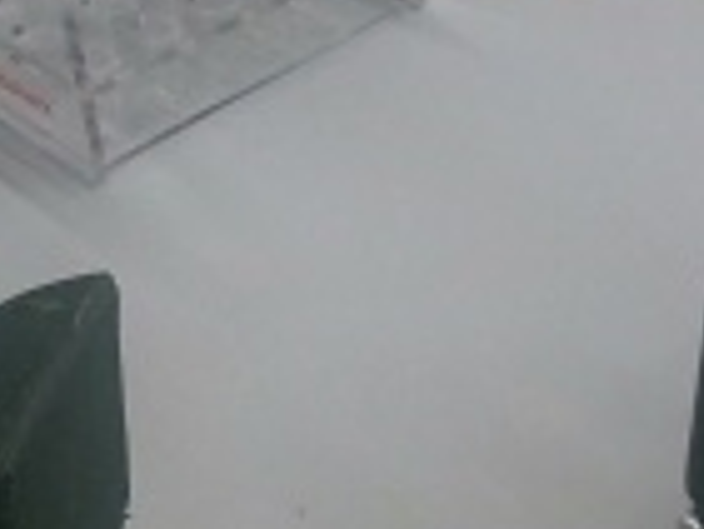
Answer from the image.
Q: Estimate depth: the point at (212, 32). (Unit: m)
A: 0.356 metres
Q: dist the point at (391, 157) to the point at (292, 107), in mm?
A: 43 millimetres
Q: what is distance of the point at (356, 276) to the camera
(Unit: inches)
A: 11.8 inches
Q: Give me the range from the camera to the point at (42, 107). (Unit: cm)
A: 33.5 centimetres
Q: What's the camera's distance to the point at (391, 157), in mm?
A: 344 millimetres
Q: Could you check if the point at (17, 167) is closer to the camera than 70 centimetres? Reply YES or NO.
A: YES
